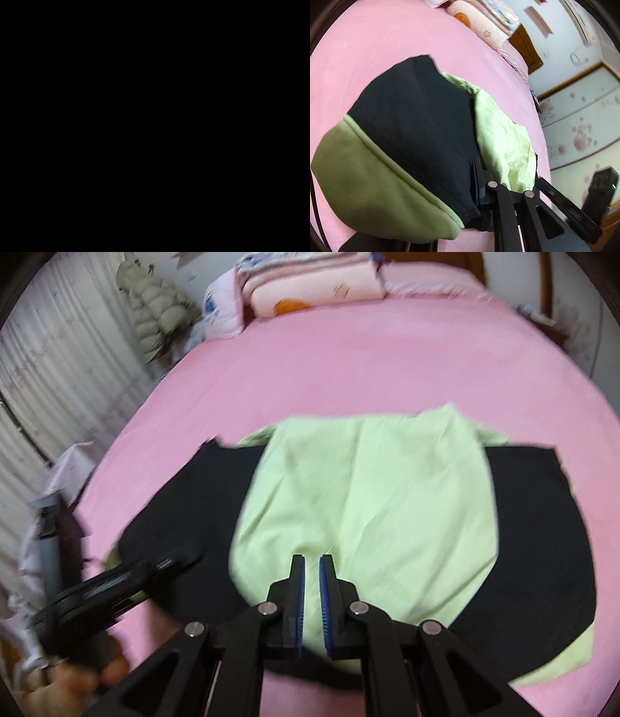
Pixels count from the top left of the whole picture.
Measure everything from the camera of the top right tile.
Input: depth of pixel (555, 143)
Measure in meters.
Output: 1.295 meters
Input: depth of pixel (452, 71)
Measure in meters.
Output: 0.277 meters
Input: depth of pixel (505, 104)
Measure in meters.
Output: 0.425 meters
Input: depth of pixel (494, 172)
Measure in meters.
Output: 0.153 meters
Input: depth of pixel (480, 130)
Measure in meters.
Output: 0.183 meters
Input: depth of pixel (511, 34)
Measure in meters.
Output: 0.733 meters
